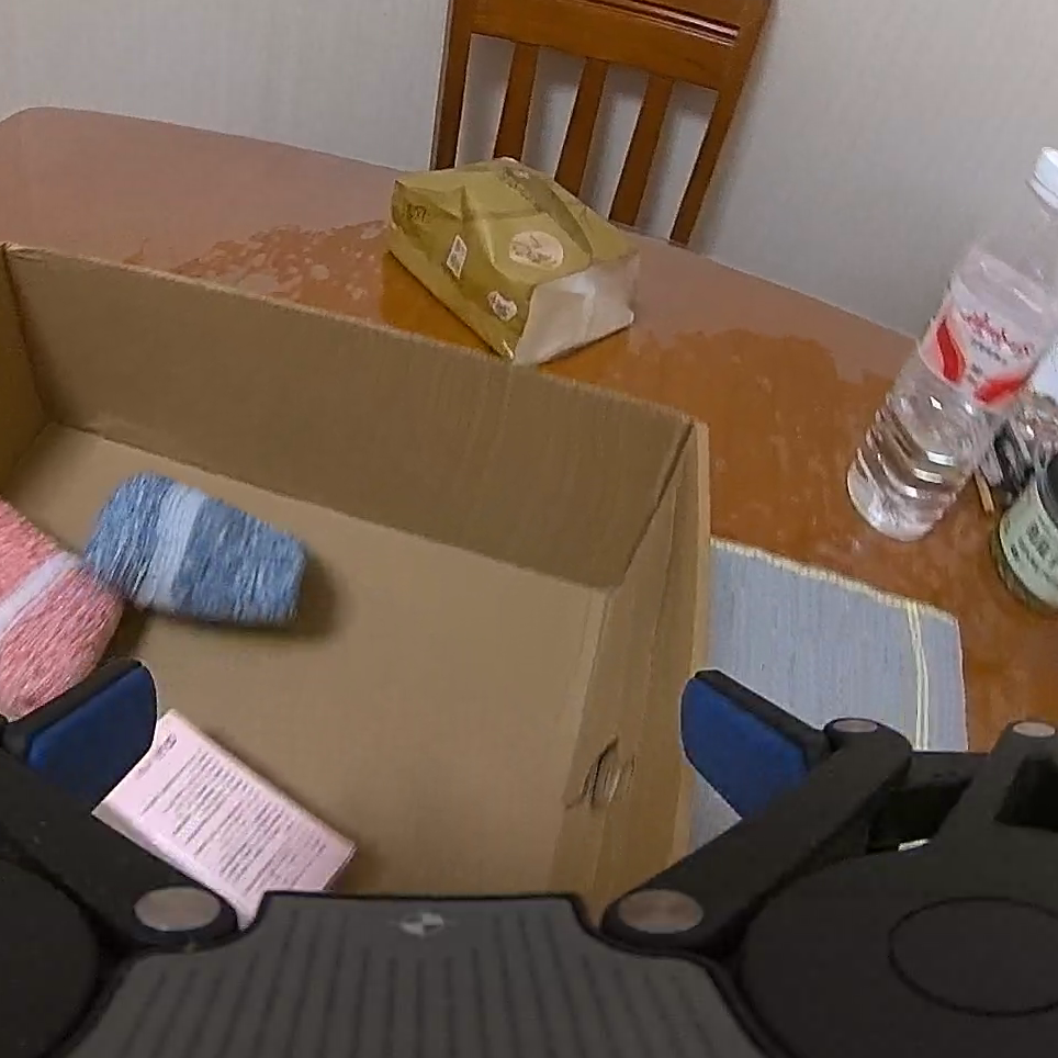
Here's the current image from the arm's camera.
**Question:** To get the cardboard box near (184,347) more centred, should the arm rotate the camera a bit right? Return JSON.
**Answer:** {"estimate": "no"}

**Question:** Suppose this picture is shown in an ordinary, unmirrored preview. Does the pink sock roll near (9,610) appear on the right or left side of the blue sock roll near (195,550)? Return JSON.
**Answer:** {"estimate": "left"}

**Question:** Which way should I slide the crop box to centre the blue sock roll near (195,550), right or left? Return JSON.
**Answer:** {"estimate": "left"}

